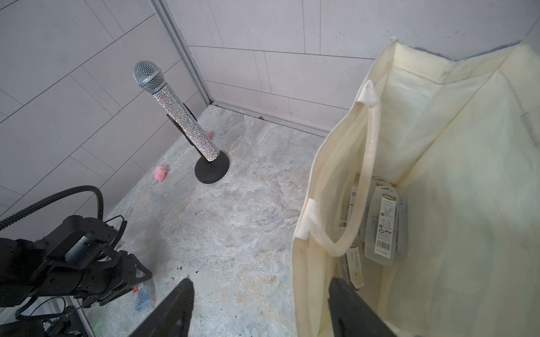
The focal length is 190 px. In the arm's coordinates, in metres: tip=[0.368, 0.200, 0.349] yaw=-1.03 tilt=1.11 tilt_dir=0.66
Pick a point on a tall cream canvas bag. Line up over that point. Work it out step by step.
Tall cream canvas bag: at (439, 127)
Where the gripper would land: (305, 316)
Offset right in the image ≈ 0.226 m
Offset up in the image ≈ 0.199 m
Image right, in the arm's axes = (cos(yaw), sin(yaw)) = (cos(-1.03), sin(-1.03)) = (0.515, -0.857)
Image up, in the arm's axes = (-sin(yaw), cos(yaw)) = (0.857, 0.515)
Move = offset right · image right + offset up · image up = 0.226 · (0.515, -0.857) + 0.199 · (0.857, 0.515) = (0.287, -0.091) m
New position = tip + move = (0.368, 0.200) + (0.287, -0.091) = (0.655, 0.109) m
Distance to move = √(0.287² + (-0.091)²) = 0.301 m
Already lined up (within 0.02 m)? 0.301 ≥ 0.02, so no
